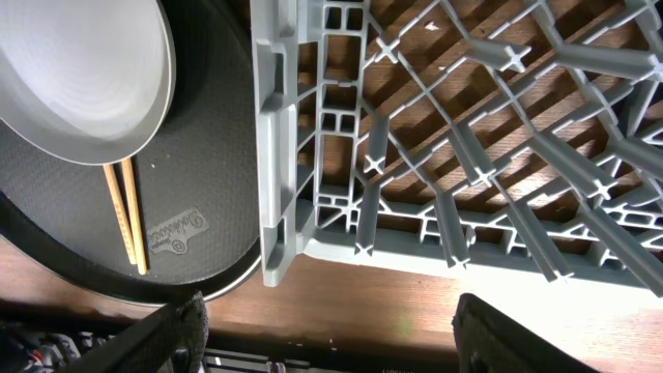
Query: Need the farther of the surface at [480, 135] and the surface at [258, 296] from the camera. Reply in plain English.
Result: The surface at [258, 296] is the farther one.
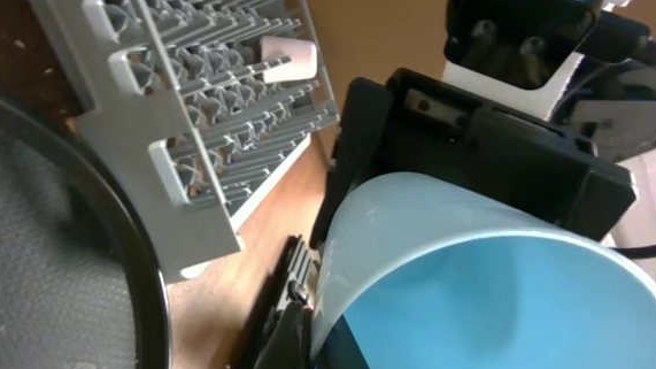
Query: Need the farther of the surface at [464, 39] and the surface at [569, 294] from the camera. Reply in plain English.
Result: The surface at [464, 39] is the farther one.
